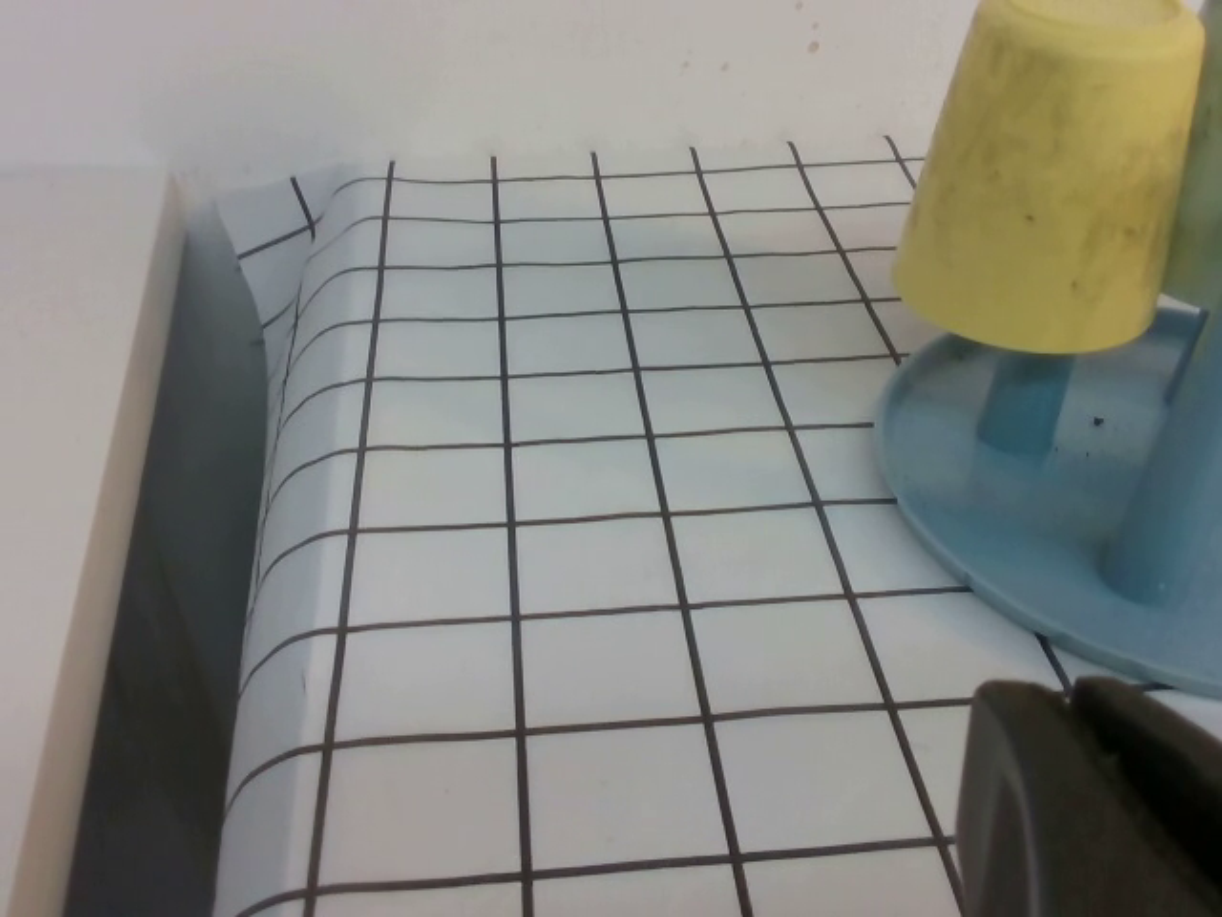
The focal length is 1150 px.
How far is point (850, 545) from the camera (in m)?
0.360
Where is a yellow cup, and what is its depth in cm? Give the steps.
Position in the image: (1033, 247)
Opposite edges: (933, 144), (1177, 190)
Apparent span = √((1177 − 933)² + (190 − 144)²) = 248 px
Physical span ≈ 6.6 cm
Distance = focal length × physical span / apparent span = 1150 × 6.6 / 248 = 30.6 cm
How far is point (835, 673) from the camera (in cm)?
32.1
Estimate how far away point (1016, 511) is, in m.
0.369
